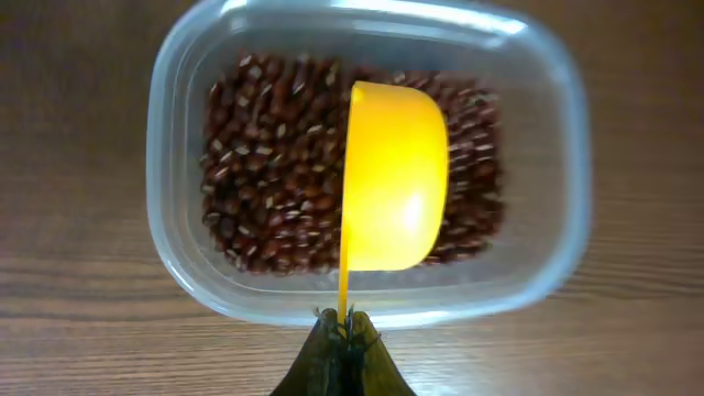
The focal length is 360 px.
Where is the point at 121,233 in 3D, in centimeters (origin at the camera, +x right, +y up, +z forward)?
(-11.3, -1.8, 17.7)

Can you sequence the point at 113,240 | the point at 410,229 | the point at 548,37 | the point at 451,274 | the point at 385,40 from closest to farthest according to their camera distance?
1. the point at 410,229
2. the point at 385,40
3. the point at 113,240
4. the point at 451,274
5. the point at 548,37

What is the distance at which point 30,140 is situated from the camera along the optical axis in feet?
0.567

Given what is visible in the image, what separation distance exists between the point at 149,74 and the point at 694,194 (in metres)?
0.354

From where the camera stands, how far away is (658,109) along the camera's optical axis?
24.5 cm

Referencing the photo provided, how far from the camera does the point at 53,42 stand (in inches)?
7.01

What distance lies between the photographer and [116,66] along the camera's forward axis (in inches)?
7.19

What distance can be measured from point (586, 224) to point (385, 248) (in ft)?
0.616

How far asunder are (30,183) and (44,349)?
0.080 m

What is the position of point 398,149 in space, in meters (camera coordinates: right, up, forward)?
(0.014, 0.013, 0.100)

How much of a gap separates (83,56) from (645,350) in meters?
0.371

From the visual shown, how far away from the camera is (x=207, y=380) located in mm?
179

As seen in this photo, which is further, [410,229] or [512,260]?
[512,260]

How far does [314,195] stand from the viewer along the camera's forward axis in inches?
5.74

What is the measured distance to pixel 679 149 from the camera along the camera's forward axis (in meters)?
0.246

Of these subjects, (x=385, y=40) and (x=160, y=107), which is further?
(x=385, y=40)

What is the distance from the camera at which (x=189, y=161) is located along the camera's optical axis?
0.423 ft

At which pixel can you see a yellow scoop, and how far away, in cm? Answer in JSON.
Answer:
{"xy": [394, 176], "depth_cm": 9.8}
